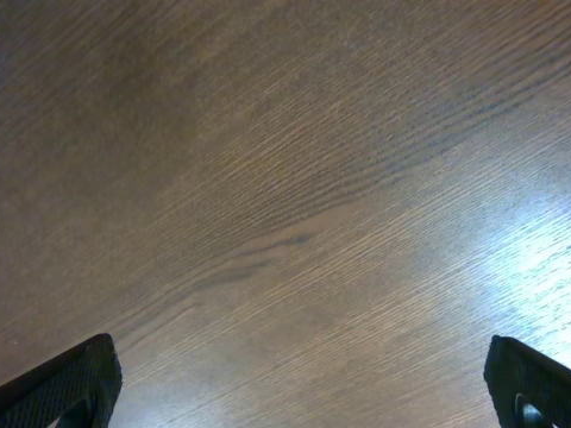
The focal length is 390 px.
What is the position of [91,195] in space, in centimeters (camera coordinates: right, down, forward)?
(-13.9, -1.3, 28.3)

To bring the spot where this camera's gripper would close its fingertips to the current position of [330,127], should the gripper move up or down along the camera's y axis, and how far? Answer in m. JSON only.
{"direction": "up", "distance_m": 0.091}

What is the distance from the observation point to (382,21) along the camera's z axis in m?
0.232

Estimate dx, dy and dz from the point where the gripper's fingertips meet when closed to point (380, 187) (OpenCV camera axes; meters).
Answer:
(0.059, -0.052, 0.160)

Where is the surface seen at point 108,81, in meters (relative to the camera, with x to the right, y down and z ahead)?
(-0.117, -0.088, 0.262)

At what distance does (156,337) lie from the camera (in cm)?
30.4

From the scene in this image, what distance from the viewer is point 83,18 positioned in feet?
0.835

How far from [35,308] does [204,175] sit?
17.8 cm

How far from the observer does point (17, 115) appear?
276mm

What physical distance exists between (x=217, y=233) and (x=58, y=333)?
158 millimetres

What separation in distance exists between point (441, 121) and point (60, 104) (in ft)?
0.839

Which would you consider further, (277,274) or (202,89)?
(277,274)

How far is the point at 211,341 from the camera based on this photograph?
29.8 cm

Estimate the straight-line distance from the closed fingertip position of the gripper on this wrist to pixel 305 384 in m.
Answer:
0.225

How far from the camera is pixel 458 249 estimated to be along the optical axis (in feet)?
0.845

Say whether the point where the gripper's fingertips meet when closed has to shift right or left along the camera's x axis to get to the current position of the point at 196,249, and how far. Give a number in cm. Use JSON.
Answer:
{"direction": "left", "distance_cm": 6.8}

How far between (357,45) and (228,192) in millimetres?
127

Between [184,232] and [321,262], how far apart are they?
0.100 m

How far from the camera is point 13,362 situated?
1.069ft

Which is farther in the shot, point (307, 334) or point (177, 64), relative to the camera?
point (307, 334)

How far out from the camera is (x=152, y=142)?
0.268 m

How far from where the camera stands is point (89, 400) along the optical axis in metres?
0.084

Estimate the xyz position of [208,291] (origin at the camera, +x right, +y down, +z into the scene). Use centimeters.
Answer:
(-5.6, 5.8, 28.9)

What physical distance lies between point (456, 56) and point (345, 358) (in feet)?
0.727
